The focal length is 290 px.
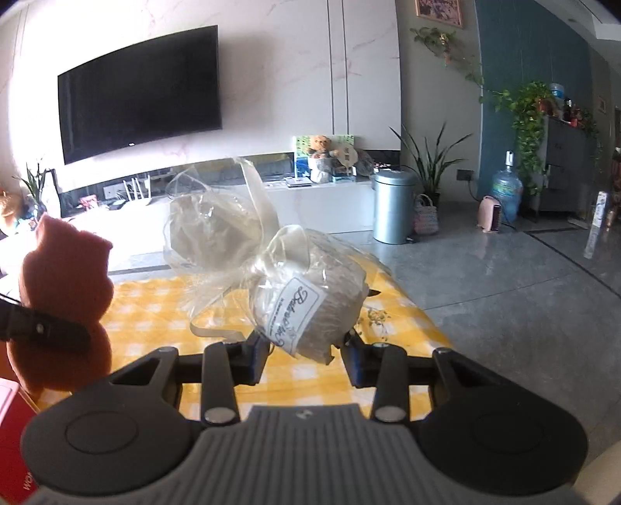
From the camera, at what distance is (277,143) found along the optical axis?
1718 millimetres

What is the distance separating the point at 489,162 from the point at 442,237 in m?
0.981

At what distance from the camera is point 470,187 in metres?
2.071

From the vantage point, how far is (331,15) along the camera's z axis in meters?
1.358

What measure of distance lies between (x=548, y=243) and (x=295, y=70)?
6.855 ft

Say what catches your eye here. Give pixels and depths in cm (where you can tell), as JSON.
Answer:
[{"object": "sponge", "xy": [62, 303]}, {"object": "tablecloth", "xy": [408, 319], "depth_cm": 40.5}]

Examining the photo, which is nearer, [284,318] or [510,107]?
[284,318]

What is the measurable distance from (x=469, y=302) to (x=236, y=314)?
1.023 metres

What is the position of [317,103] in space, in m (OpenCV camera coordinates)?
(0.069, -0.992, 1.633)

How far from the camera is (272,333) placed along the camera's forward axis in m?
0.100

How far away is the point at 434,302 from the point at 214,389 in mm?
1186

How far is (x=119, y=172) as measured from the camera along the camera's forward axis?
63.18 inches

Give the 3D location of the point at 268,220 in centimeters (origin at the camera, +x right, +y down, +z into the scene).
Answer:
(-1.6, -1.7, 12.1)

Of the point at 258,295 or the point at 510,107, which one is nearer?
the point at 258,295

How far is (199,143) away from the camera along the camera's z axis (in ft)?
5.362

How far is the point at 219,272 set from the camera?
121 mm

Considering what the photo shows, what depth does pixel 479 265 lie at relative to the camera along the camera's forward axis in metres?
1.343

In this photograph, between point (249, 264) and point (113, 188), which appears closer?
point (249, 264)
